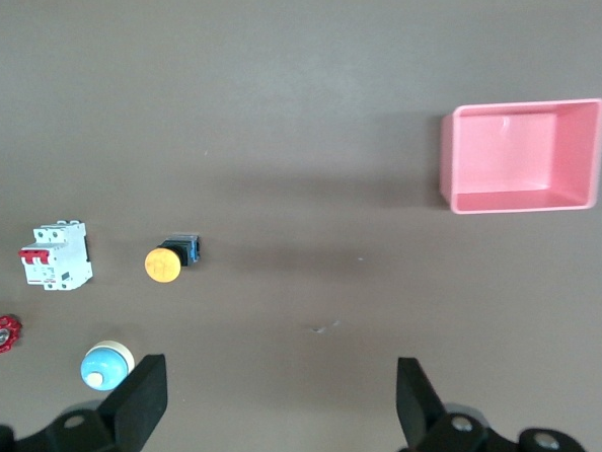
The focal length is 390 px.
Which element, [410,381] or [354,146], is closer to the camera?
[410,381]

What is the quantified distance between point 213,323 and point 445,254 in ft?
1.038

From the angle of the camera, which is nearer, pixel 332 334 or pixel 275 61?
pixel 275 61

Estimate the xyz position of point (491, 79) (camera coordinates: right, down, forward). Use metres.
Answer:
(0.215, -0.165, 0.433)

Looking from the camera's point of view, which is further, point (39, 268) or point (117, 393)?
point (39, 268)

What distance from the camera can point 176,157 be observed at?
1.566 ft

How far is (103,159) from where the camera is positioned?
48.4cm

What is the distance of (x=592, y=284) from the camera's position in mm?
484

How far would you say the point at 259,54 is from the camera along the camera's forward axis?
44.3 centimetres

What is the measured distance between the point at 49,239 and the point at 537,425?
0.687 m

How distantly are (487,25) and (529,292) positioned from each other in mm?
326

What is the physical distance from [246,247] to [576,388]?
0.485m

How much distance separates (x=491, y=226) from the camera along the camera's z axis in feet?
1.557

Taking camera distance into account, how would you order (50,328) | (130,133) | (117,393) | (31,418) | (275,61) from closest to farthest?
(117,393)
(275,61)
(130,133)
(50,328)
(31,418)

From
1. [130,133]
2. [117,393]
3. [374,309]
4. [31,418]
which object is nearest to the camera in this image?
[117,393]

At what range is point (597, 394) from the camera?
1.710 ft

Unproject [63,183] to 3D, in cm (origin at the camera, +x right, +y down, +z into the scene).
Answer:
(-29.7, -5.3, 49.4)

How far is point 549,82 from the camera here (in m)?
0.430

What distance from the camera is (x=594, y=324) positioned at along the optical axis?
19.58 inches

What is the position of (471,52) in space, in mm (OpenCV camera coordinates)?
(190, -194, 428)

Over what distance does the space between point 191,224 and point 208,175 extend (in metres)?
0.066

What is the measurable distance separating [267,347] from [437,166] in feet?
1.056

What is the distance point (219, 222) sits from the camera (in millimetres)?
494
